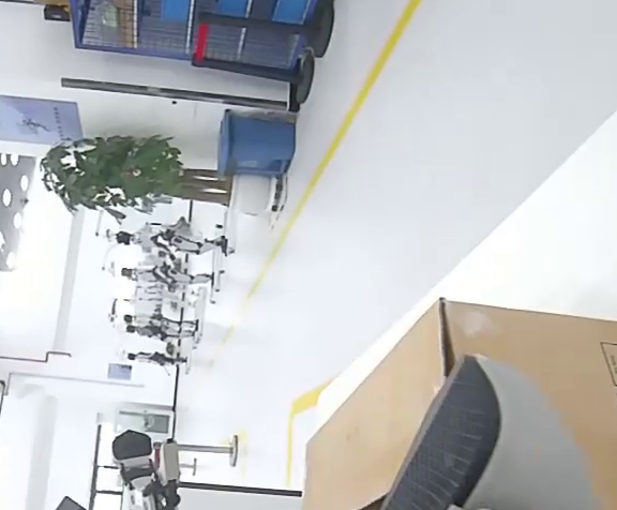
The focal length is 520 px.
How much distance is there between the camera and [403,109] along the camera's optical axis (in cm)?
260.4

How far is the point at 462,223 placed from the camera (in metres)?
1.994

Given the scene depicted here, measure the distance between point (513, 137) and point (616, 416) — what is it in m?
1.547

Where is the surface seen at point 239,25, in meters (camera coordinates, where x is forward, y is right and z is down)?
(3.809, -0.479, -1.544)

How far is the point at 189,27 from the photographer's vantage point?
3.788 meters

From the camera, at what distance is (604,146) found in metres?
0.519

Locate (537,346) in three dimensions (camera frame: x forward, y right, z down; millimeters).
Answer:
(377, 146, 65)

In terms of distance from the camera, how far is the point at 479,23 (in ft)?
6.804

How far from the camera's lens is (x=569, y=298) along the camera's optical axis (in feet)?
1.718

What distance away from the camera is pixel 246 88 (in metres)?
4.093

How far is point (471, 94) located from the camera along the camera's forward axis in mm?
2063

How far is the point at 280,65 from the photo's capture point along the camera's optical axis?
416.6cm

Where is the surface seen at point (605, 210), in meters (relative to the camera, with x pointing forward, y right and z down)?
(0.505, 0.242, -0.030)
